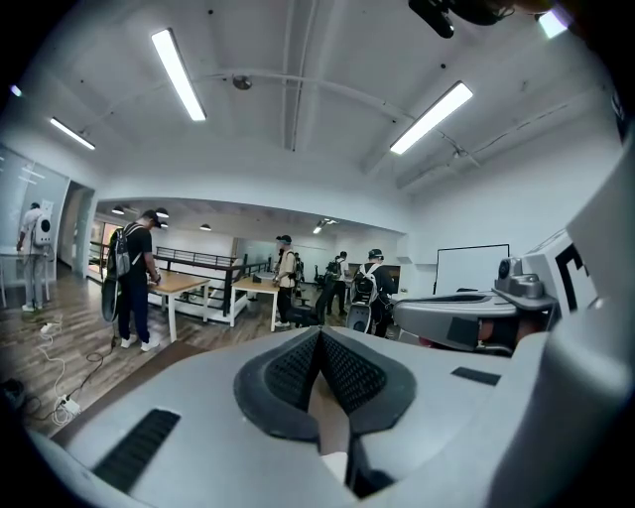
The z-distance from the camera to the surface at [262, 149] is 2410 mm.
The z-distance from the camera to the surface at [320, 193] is 2623 mm.
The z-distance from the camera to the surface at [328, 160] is 2680 mm.
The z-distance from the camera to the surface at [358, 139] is 2171 mm.
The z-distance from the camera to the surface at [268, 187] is 2433 mm.
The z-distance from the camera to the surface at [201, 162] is 2165 mm.
